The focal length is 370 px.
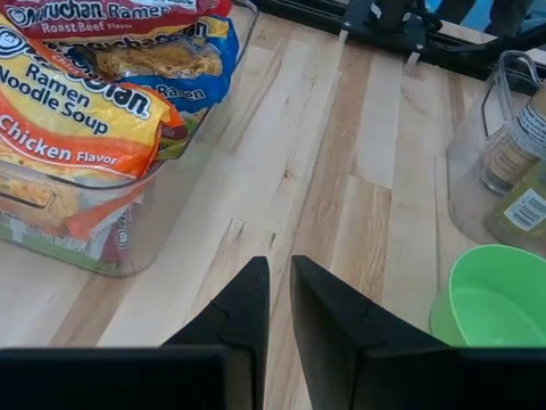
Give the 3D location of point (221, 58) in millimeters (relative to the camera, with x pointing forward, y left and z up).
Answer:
(263, 38, 105)

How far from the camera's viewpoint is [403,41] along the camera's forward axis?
53.8 centimetres

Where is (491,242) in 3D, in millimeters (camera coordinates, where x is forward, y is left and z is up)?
(349, -200, -34)

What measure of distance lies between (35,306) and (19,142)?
0.105m

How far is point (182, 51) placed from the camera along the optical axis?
0.250m

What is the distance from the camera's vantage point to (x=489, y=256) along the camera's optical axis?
0.953 feet

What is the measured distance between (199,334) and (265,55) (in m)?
0.482

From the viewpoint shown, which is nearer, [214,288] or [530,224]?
[214,288]

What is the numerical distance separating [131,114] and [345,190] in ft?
0.693

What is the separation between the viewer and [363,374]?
0.189 ft

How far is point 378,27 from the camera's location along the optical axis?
546 mm

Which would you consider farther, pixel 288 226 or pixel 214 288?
pixel 288 226

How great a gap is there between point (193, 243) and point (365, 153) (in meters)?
0.215

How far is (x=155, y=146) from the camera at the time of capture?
22.4 cm

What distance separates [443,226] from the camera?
1.156ft

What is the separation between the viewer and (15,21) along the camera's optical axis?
0.701 feet

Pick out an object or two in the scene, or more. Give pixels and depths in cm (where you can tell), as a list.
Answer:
- clear bin (56, 229)
- bowl (504, 301): 30.9 cm
